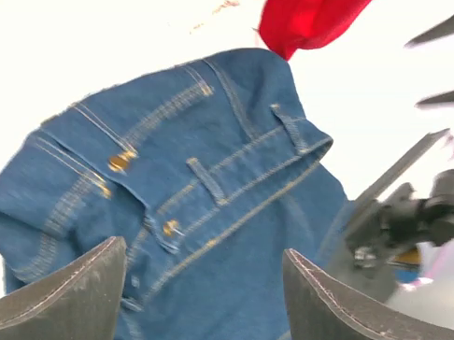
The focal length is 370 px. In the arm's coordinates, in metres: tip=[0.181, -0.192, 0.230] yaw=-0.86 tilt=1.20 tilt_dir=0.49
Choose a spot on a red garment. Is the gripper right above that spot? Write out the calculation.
Red garment: at (305, 15)
Spot straight below the gripper: (92, 285)
Gap right in the image ≈ 0.168 m
Gap up in the image ≈ 0.278 m
Image right, in the arm's axes = (cos(yaw), sin(yaw)) = (cos(-0.86), sin(-0.86)) = (0.652, -0.758)
Image up, in the arm's axes = (-sin(yaw), cos(yaw)) = (0.758, 0.652)
Move = gap right × image right + gap up × image up = 0.168 × (0.652, -0.758) + 0.278 × (0.758, 0.652) = (0.320, 0.054) m
Target = tip + move = (0.181, -0.192) + (0.320, 0.054) = (0.501, -0.138) m
Distance to move = √(0.320² + 0.054²) = 0.325 m
Lined up (within 0.02 m)? 0.325 ≥ 0.02, so no
